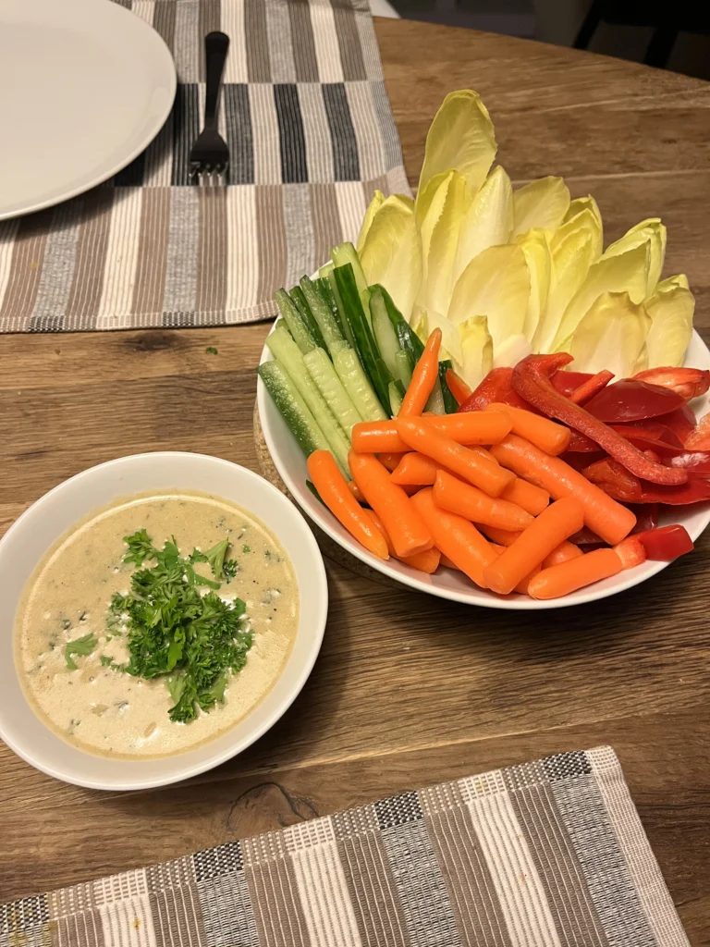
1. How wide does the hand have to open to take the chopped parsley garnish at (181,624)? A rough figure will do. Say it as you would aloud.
Five centimetres
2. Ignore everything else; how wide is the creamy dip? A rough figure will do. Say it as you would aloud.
Fourteen centimetres
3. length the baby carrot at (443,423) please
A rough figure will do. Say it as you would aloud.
Seven centimetres
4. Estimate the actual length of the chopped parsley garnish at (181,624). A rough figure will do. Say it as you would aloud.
Nine centimetres
